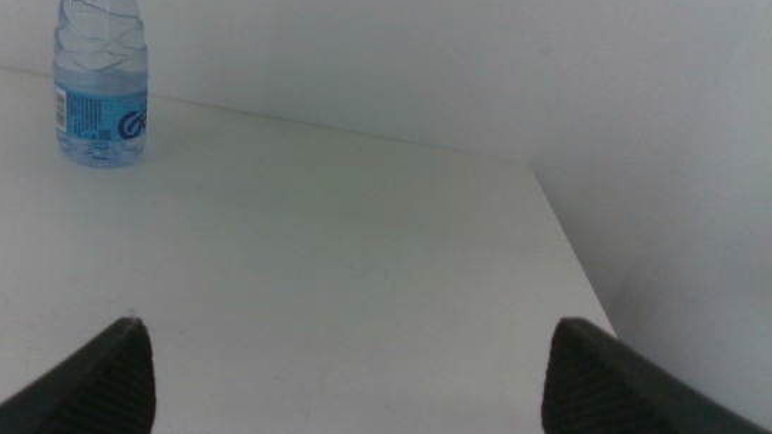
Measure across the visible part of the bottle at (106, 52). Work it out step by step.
Real size ≈ 6.2 cm
Edges: (56, 52), (145, 52)
Apparent size = 145 − 56 = 89 px
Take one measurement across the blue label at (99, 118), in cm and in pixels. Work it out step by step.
Real size ≈ 3.5 cm
Edges: (97, 139), (102, 95)
Apparent size = √((102 − 97)² + (139 − 95)²) = 44 px
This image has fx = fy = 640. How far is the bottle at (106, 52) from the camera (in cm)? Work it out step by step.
Distance = focal length × real size / apparent size = 640 × 6.2 / 89 = 44.6 cm
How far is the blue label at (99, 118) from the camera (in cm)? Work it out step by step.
Distance = focal length × real size / apparent size = 640 × 3.5 / 44 = 50.9 cm
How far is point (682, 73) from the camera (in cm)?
61.3
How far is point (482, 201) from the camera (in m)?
0.575
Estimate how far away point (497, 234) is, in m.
0.528
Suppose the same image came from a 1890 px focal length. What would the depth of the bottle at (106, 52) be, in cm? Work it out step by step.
Distance = focal length × real size / apparent size = 1890 × 6.2 / 89 = 131.7 cm
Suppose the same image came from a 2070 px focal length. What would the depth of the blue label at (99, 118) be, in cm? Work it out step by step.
Distance = focal length × real size / apparent size = 2070 × 3.5 / 44 = 164.7 cm
